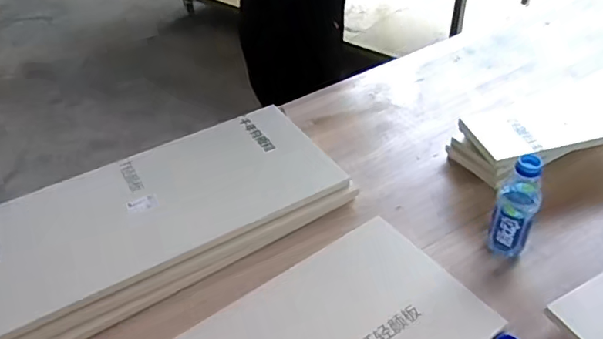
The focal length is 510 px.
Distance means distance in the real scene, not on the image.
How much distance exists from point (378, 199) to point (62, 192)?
0.63 meters

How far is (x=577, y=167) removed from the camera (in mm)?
985

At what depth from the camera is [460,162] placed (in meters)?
1.09

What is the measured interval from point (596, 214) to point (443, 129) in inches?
14.63

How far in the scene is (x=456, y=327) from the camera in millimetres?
796

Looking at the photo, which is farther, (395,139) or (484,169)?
(395,139)

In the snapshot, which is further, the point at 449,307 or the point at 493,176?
the point at 493,176

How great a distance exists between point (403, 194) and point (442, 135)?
200 mm

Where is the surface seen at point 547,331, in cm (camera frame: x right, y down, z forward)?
(39.3, 25.9, 82.1)

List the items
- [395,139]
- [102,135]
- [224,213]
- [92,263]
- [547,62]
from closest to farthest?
[92,263] → [224,213] → [395,139] → [547,62] → [102,135]

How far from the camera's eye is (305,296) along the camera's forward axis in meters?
0.82

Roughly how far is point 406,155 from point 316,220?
1.013ft

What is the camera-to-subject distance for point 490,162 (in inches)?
38.45

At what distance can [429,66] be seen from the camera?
1.45 metres

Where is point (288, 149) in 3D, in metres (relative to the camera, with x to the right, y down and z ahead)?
(-0.029, -0.043, 1.090)

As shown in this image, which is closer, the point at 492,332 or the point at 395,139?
the point at 492,332

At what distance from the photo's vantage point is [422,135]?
3.954 ft

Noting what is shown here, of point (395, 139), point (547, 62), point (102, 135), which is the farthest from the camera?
point (102, 135)

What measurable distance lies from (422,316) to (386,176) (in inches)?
14.42

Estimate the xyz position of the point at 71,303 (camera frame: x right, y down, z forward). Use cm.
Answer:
(-38.7, 22.7, 86.4)

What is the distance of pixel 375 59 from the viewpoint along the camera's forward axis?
249.0 centimetres

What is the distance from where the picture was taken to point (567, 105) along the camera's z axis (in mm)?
1203

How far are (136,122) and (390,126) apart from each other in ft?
5.24
